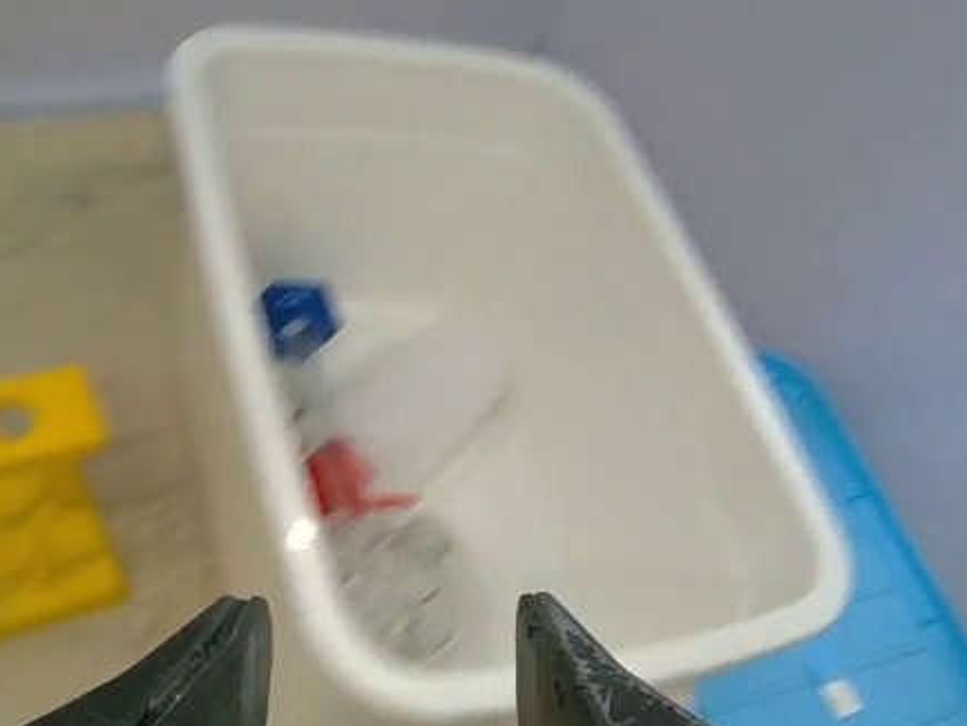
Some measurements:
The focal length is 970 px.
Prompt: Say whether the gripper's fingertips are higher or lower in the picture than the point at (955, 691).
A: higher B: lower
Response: A

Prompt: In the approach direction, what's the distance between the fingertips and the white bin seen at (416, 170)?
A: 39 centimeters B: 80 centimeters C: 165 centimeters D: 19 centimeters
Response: A

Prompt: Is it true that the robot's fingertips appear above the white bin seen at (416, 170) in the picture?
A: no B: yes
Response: A

